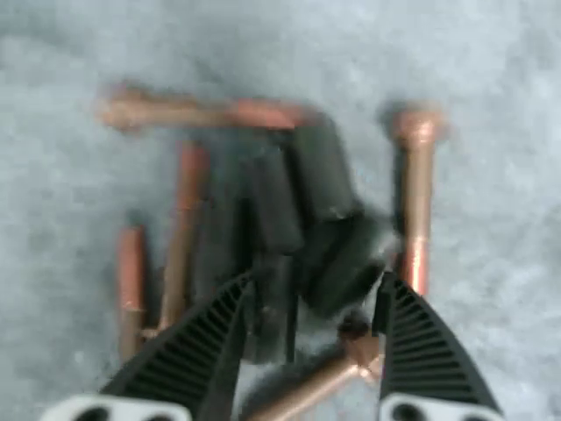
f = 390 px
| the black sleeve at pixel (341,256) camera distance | 124 millimeters. |
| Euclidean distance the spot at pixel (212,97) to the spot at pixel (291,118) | 32 millimeters. |
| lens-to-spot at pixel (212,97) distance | 144 millimeters. |
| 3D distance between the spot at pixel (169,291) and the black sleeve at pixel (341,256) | 57 millimeters. |
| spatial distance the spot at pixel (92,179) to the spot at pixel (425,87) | 123 millimeters. |
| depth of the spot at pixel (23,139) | 150 millimeters. |
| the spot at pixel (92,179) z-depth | 145 millimeters. |
